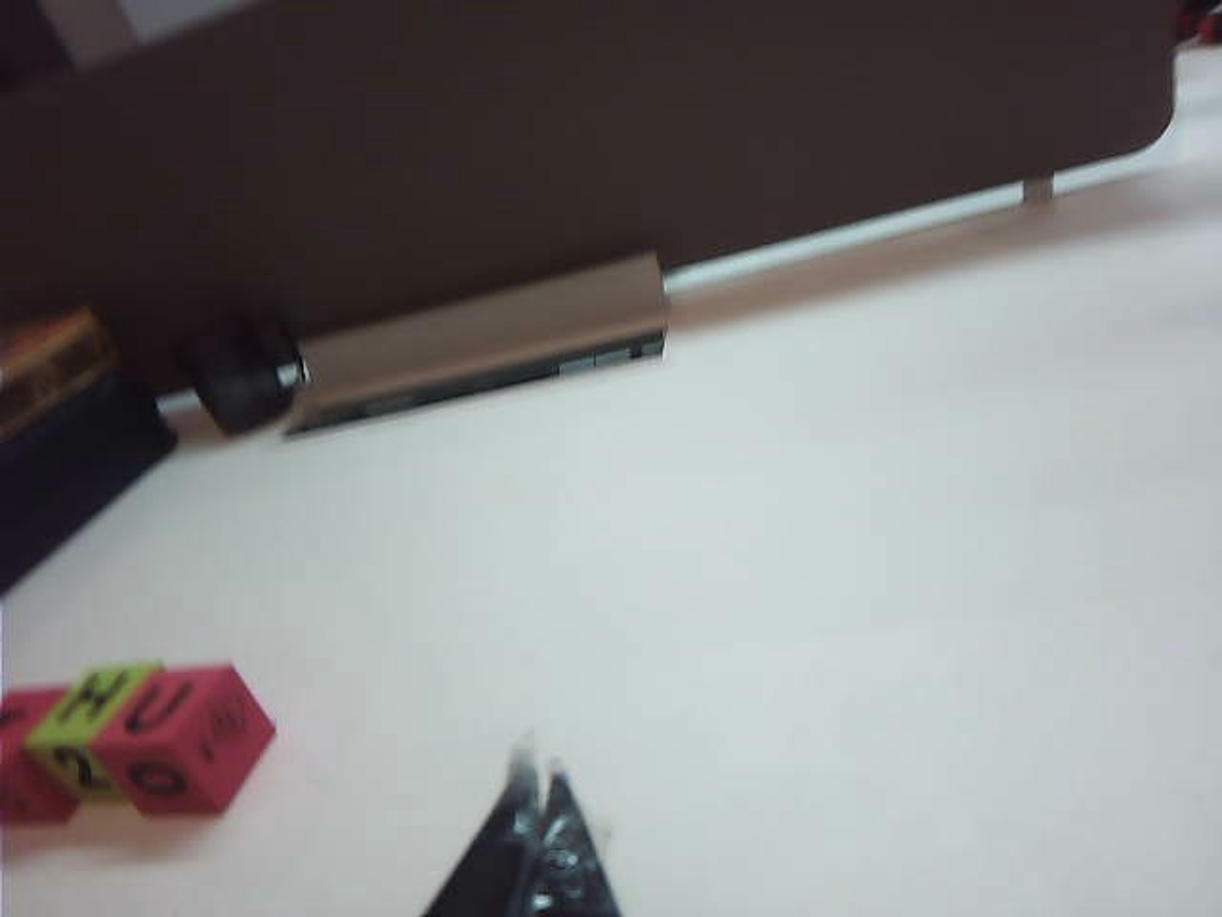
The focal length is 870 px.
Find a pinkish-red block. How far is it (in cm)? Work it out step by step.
Position in the image: (184, 744)
Edge pixels: (135, 693), (239, 786)
Apparent size = sqrt((239 - 135)**2 + (786 - 693)**2) = 140 px
Real size ~ 6.9 cm
Depth = focal length * real size / apparent size = 870 * 6.9 / 140 = 42.9 cm
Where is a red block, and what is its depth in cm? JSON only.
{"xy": [35, 797], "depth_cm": 43.3}
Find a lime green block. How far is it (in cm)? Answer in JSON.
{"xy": [62, 740], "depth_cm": 42.0}
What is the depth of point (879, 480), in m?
0.481
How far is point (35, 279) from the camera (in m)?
0.863
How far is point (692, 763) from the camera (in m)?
0.359
